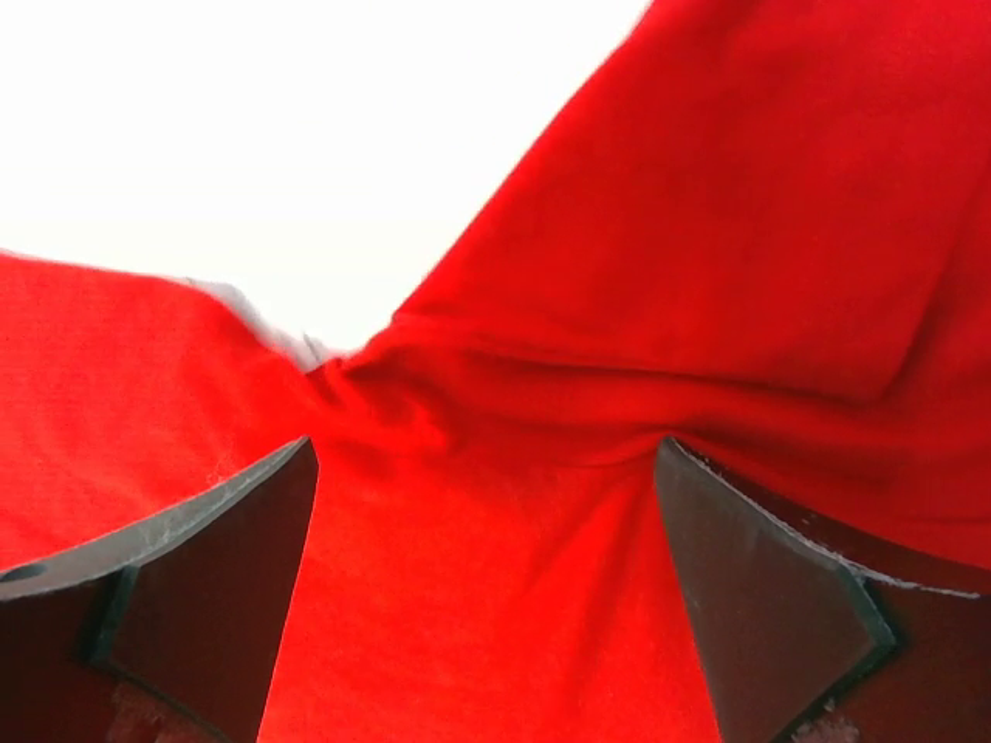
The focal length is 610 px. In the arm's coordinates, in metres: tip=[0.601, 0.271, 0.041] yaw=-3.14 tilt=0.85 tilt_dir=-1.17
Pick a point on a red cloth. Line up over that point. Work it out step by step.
Red cloth: at (731, 259)
Where the gripper would land: (515, 441)
Error right in the image ≈ 0.055 m
Error up in the image ≈ 0.048 m
Image right, in the arm's axes = (cos(yaw), sin(yaw)) = (cos(-3.14), sin(-3.14)) = (-1.000, -0.002)
Image up, in the arm's axes = (-sin(yaw), cos(yaw)) = (0.002, -1.000)
Move = error right × image right + error up × image up = 0.055 × (-1.000, -0.002) + 0.048 × (0.002, -1.000) = (-0.055, -0.048) m
Target = tip + move = (0.601, 0.271) + (-0.055, -0.048) = (0.546, 0.223) m
Length of the move = √((-0.055)² + (-0.048)²) = 0.073 m
Lined up before moving (within 0.02 m)? 0.073 ≥ 0.02, so no
